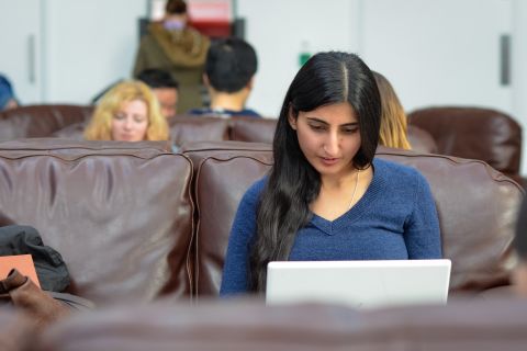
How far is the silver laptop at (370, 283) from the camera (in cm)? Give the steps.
Endpoints: (266, 285), (449, 282)
Physical size ≈ 32.6 cm
Apparent size = sqrt((449 - 266)^2 + (285 - 282)^2) = 183 px
Focal length ≈ 1340 px
Depth = focal length * physical size / apparent size = 1340 * 32.6 / 183 = 238.7 cm
